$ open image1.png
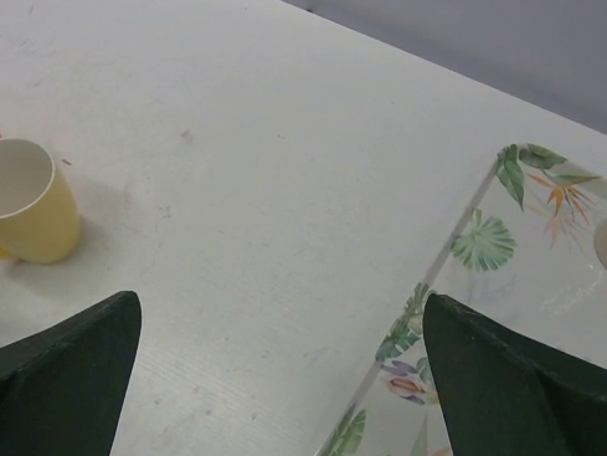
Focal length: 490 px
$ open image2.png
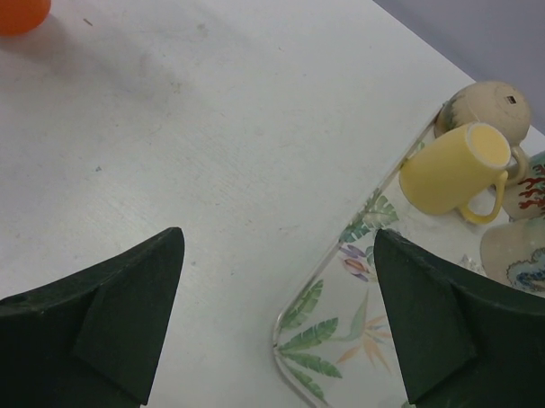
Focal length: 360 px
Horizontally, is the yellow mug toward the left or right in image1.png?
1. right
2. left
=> 2
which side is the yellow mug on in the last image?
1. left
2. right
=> 2
